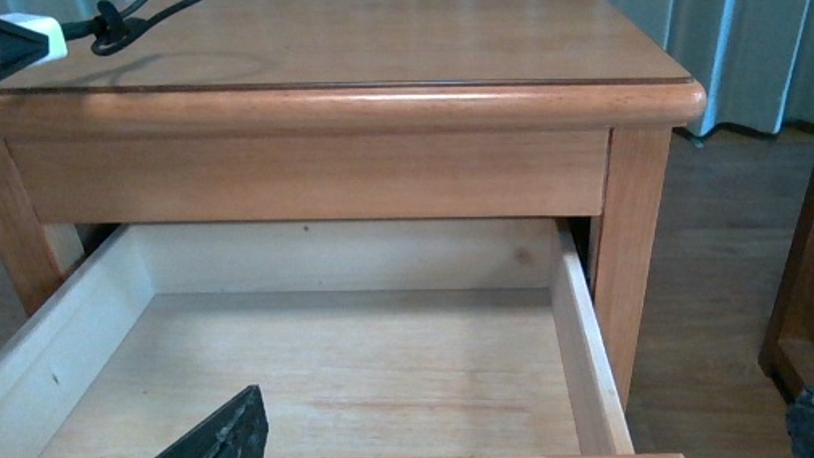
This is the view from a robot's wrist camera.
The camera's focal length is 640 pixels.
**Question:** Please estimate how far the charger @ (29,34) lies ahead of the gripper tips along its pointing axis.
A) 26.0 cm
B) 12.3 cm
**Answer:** A)

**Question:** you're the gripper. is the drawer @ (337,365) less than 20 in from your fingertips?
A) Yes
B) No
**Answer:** A)

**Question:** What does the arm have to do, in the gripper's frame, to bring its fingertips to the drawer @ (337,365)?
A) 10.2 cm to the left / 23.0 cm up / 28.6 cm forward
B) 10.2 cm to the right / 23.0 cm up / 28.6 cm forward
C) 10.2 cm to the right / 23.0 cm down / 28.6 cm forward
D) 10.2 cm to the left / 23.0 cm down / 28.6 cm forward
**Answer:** D)

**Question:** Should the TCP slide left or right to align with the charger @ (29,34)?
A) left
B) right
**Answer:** A)

